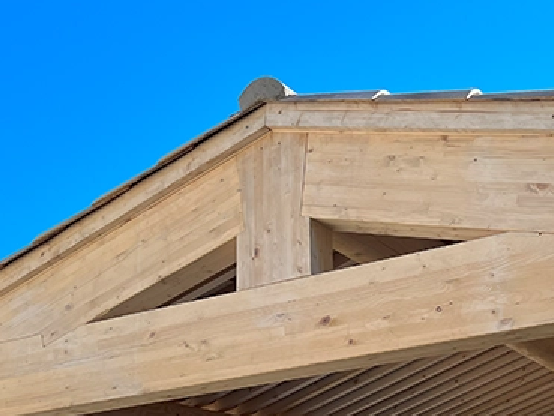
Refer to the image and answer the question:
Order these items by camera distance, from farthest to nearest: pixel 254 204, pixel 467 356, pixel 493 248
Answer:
pixel 467 356
pixel 254 204
pixel 493 248

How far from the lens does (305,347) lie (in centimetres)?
395

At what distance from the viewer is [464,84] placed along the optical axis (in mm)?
4126

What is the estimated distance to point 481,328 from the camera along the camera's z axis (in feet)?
11.4

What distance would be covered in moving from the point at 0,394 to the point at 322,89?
2436 mm

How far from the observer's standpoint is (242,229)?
4.56 metres

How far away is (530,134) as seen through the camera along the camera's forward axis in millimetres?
3771

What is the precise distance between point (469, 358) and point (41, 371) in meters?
3.20

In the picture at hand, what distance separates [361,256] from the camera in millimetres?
4665

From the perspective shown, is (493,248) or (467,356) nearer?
(493,248)

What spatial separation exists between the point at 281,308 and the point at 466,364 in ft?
9.87

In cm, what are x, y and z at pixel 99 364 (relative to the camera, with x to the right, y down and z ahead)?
(-91, 81, 461)

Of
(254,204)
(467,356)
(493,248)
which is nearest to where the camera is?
(493,248)

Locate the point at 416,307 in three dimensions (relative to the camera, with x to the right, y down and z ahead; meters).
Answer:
(0.60, 0.43, 3.70)

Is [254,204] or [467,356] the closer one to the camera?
[254,204]

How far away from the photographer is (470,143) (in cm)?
396

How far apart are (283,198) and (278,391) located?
225 centimetres

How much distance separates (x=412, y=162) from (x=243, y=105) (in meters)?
1.10

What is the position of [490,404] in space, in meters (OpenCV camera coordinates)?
(1.95, 1.80, 7.72)

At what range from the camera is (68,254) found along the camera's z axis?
17.0ft

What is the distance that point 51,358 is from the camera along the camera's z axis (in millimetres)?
4837

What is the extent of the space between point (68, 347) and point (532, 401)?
4.79 metres

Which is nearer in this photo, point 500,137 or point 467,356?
point 500,137
